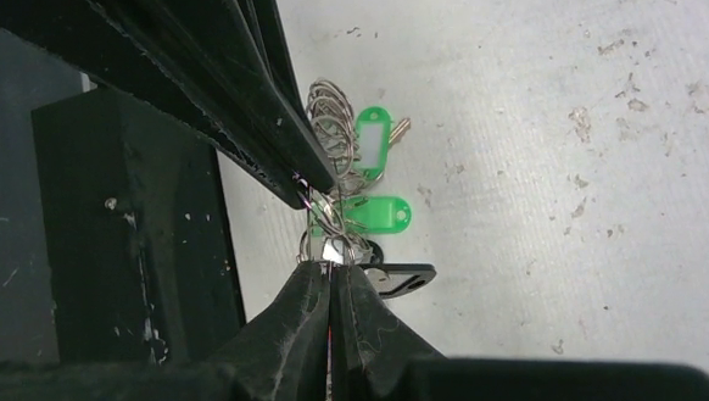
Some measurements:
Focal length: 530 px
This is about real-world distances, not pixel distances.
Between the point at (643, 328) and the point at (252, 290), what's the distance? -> The real-world distance between the point at (643, 328) and the point at (252, 290) is approximately 0.228 metres.
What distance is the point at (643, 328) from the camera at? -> Relative to the camera, the point at (643, 328) sits at a depth of 0.290 metres.
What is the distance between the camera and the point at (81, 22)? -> The depth of the point at (81, 22) is 0.113 metres.
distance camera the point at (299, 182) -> The point at (299, 182) sits 0.160 metres from the camera.
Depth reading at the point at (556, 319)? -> In camera coordinates, the point at (556, 319) has a depth of 0.299 metres.
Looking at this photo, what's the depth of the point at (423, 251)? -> The depth of the point at (423, 251) is 0.319 metres.
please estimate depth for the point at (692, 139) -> The camera is separated from the point at (692, 139) by 0.301 metres.
